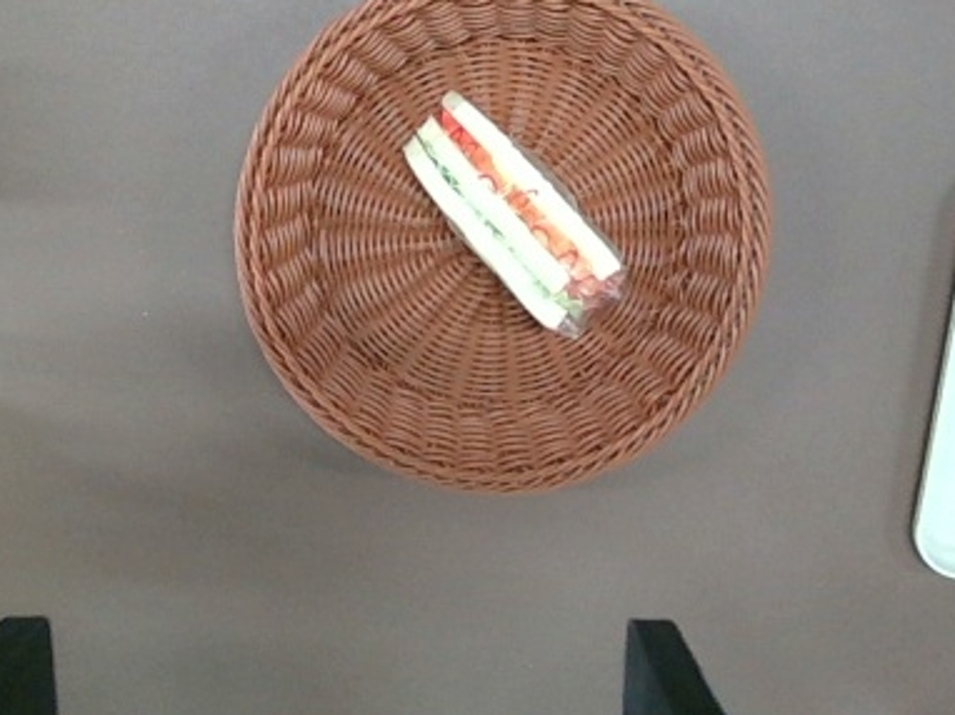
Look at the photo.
Query: Wider than 0.025 meters? I mean the sandwich. Yes or no?
Result: Yes.
Query: What's the depth of the basket in this frame?
Result: About 0.583 meters.
